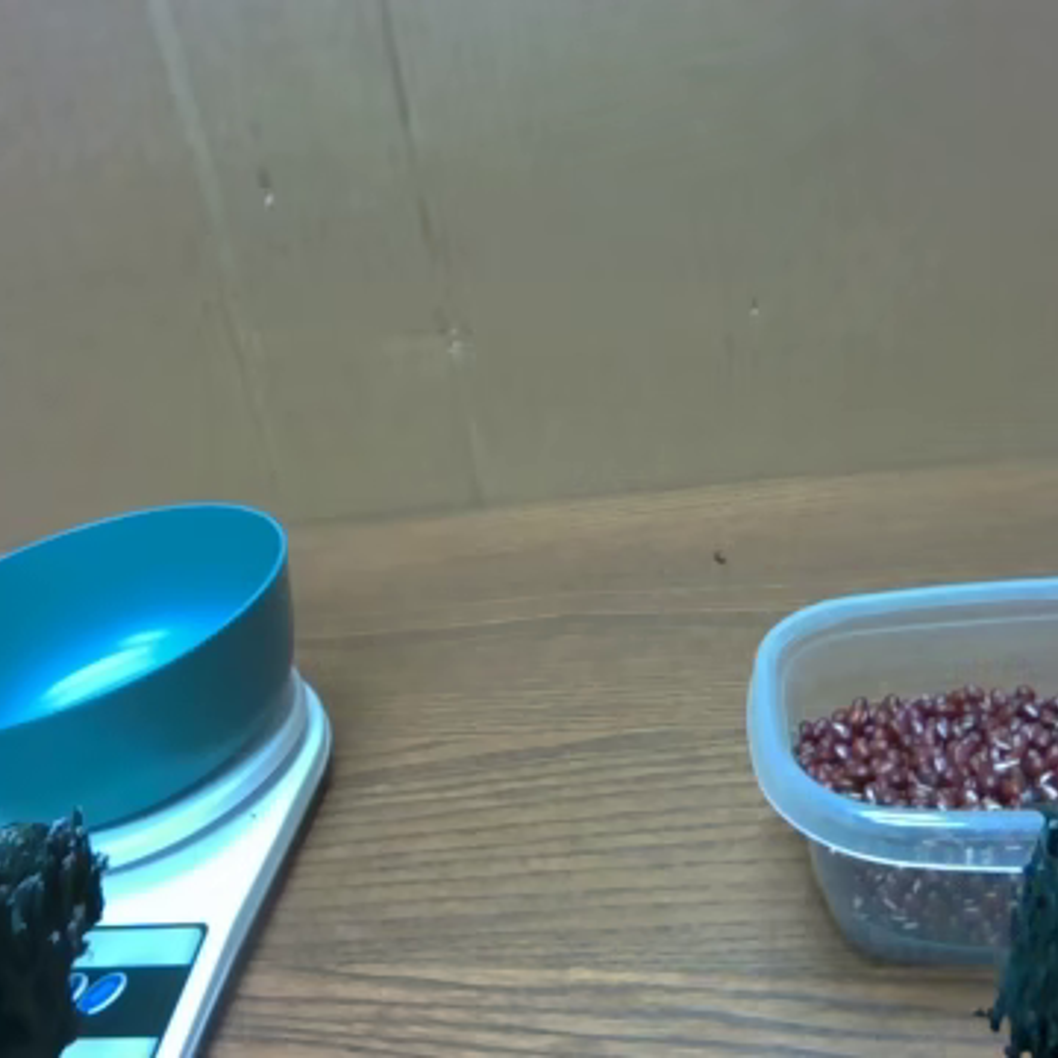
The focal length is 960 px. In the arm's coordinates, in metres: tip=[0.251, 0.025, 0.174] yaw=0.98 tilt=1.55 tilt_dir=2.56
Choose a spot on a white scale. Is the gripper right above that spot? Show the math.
White scale: pixel (195, 853)
Spot straight below the gripper: below the image
Error right in the image ≈ -0.162 m
Error up in the image ≈ 0.188 m
Image right, in the arm's axes = (cos(yaw), sin(yaw)) = (cos(0.98), sin(0.98)) = (0.557, 0.830)
Image up, in the arm's axes = (-sin(yaw), cos(yaw)) = (-0.830, 0.557)
Move = error right · image right + error up · image up = -0.162 · (0.557, 0.830) + 0.188 · (-0.830, 0.557) = (-0.246, -0.030) m
Target = tip + move = (0.251, 0.025) + (-0.246, -0.030) = (0.005, -0.005) m
Length of the move = √((-0.246)² + (-0.030)²) = 0.248 m
Lined up (within 0.02 m)? 0.248 ≥ 0.02, so no
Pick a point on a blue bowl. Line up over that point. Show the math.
Blue bowl: pixel (110, 706)
Spot straight below the gripper: below the image
Error right in the image ≈ -0.164 m
Error up in the image ≈ 0.179 m
Image right, in the arm's axes = (cos(yaw), sin(yaw)) = (cos(0.98), sin(0.98)) = (0.557, 0.830)
Image up, in the arm's axes = (-sin(yaw), cos(yaw)) = (-0.830, 0.557)
Move = error right · image right + error up · image up = -0.164 · (0.557, 0.830) + 0.179 · (-0.830, 0.557) = (-0.240, -0.036) m
Target = tip + move = (0.251, 0.025) + (-0.240, -0.036) = (0.011, -0.011) m
Length of the move = √((-0.240)² + (-0.036)²) = 0.243 m
Lined up already (within 0.02 m)? 0.243 ≥ 0.02, so no
